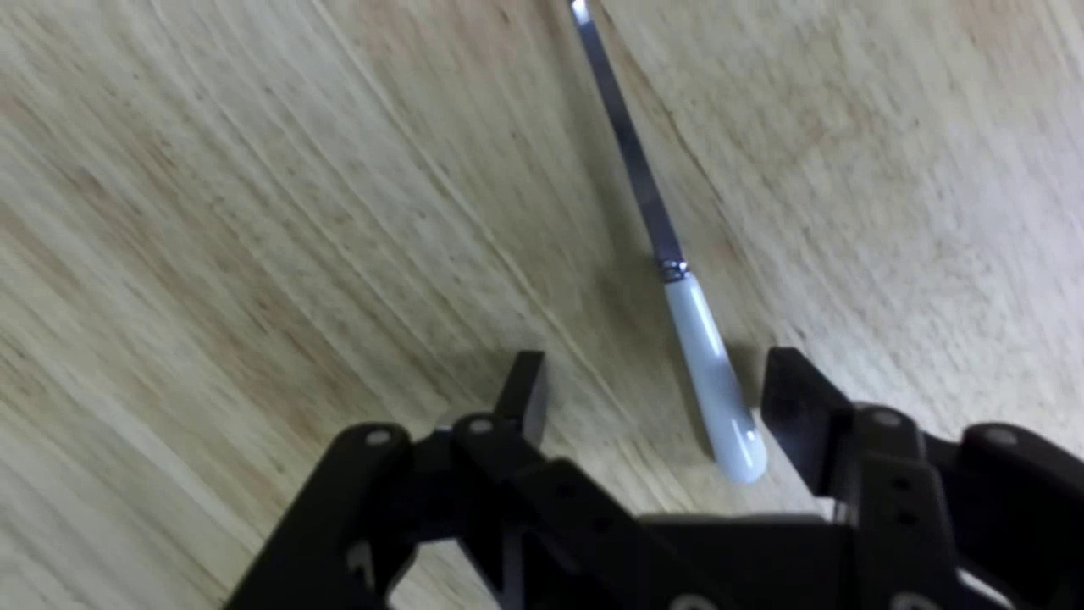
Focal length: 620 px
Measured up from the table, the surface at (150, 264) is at 0.00 metres.
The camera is 0.15 metres above the table.
